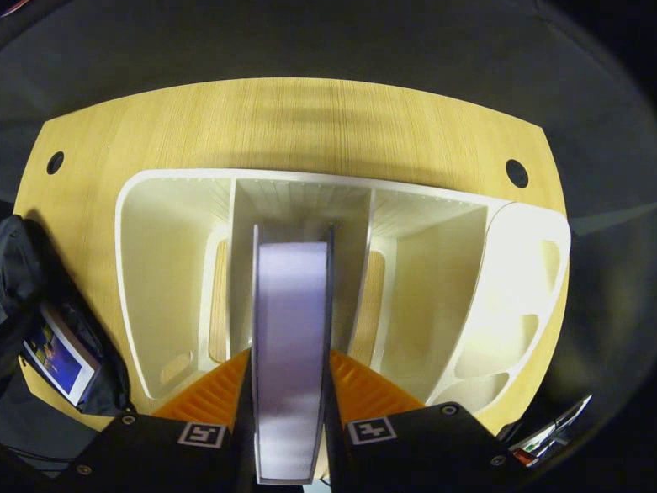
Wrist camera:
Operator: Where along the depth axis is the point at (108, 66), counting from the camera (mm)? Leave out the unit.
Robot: 184
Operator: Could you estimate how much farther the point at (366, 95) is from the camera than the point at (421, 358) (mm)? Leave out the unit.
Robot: 130
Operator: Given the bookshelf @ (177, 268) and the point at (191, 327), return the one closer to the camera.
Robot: bookshelf @ (177, 268)
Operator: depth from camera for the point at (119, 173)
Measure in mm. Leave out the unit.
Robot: 306
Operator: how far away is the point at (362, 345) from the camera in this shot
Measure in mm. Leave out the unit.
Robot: 317
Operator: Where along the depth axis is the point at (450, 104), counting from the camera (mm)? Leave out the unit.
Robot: 360
